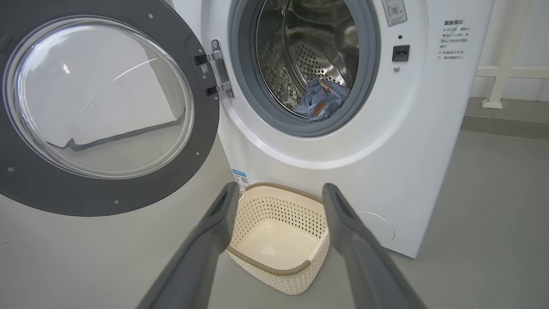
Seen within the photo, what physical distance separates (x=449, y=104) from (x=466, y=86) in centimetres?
3.0

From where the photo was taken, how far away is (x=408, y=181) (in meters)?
0.38

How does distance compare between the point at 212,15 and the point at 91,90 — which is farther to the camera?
the point at 212,15

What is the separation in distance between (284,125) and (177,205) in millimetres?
554

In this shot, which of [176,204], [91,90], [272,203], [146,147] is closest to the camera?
[91,90]

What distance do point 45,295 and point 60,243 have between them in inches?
8.55

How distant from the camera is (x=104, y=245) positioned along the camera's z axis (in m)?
0.68

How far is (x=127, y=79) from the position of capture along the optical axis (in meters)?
0.38

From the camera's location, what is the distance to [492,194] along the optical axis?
60.1cm

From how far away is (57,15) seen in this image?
292mm

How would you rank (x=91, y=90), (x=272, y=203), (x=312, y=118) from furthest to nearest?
1. (x=272, y=203)
2. (x=312, y=118)
3. (x=91, y=90)

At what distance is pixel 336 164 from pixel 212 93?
0.34 meters

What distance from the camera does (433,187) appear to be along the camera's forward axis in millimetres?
353

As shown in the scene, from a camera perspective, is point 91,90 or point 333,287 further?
point 333,287

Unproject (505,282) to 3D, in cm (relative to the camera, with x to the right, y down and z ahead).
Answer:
(47.7, 26.6, 40.3)

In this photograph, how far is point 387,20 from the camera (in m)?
0.29

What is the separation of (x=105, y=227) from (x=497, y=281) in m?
1.14

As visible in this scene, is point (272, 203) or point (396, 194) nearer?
point (396, 194)

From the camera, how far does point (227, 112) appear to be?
1.881 feet

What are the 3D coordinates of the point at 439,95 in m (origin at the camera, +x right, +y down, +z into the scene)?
(0.226, -0.079, 0.283)

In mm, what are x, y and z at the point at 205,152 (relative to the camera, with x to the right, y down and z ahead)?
(-173, -3, 526)

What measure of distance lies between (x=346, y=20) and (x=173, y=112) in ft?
1.75

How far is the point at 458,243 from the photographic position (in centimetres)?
49.4
